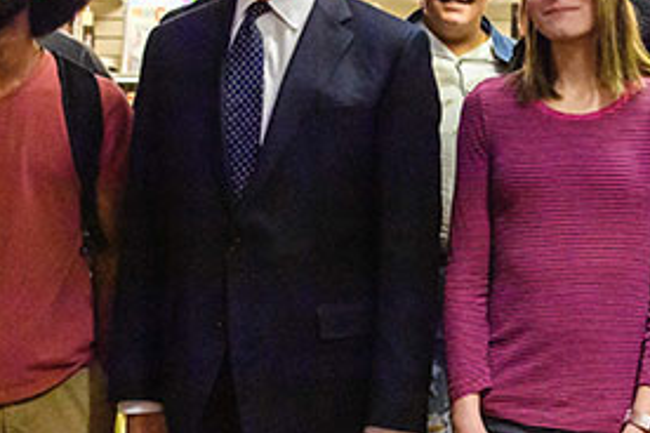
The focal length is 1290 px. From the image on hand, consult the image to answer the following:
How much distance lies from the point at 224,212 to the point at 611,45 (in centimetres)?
63

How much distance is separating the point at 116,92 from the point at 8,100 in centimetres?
19

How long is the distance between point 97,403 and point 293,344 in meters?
0.41

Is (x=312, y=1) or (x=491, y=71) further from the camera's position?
(x=491, y=71)

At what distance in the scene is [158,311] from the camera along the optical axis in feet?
6.76

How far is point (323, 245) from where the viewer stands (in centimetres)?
193

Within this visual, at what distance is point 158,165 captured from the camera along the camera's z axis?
2.03m

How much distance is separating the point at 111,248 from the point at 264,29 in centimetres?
45

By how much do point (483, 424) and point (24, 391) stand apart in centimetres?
74

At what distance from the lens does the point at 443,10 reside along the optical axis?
268 cm

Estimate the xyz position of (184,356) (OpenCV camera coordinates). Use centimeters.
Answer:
(-22, 22, 199)

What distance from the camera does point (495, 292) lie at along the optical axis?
6.73 feet

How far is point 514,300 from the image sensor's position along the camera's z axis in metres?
2.02

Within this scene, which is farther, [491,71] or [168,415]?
[491,71]

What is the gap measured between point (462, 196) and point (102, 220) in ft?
1.93

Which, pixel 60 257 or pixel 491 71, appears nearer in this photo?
pixel 60 257

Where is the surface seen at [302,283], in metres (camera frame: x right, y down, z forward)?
(-0.03, 0.10, 1.93)

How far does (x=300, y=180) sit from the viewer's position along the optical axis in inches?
75.4

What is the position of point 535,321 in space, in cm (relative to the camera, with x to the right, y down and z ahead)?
(32, 16, 200)

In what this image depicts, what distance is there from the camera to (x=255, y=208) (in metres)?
1.92

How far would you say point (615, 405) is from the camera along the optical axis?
1.98 metres
